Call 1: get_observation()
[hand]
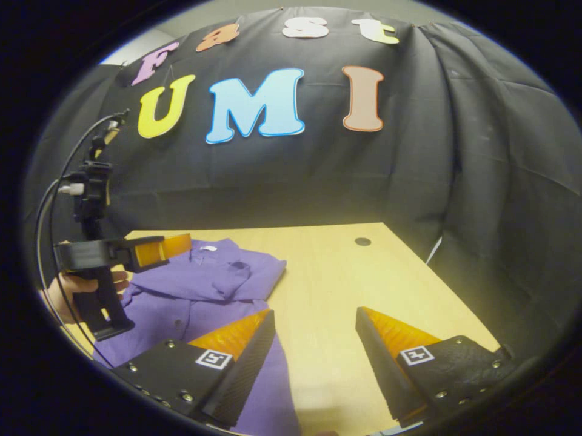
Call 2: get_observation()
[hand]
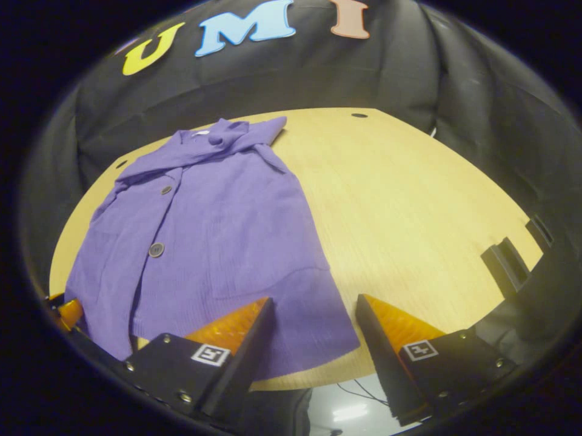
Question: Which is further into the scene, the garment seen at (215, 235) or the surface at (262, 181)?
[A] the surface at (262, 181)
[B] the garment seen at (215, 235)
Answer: A

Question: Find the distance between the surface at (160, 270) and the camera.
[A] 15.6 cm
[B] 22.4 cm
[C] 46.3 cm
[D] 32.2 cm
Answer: A

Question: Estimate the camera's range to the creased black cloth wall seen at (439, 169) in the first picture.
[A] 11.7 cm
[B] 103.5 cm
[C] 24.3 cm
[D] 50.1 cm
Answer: D

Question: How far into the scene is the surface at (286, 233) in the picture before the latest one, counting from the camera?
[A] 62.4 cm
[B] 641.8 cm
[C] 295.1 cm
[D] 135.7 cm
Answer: A

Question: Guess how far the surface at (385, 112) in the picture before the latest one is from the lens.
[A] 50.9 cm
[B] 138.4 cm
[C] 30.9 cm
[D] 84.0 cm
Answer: A

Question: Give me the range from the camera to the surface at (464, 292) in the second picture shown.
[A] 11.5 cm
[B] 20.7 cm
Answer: A

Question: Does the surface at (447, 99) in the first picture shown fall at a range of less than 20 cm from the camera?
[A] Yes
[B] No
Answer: B

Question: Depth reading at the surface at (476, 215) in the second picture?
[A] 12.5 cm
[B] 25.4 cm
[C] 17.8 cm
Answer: C

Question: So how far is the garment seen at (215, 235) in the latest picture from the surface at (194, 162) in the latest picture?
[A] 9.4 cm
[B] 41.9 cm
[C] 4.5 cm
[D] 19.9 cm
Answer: D

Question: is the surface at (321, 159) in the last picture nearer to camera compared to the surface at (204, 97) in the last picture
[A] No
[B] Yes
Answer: B

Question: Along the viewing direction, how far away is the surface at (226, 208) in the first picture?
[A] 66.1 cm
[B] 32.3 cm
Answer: A

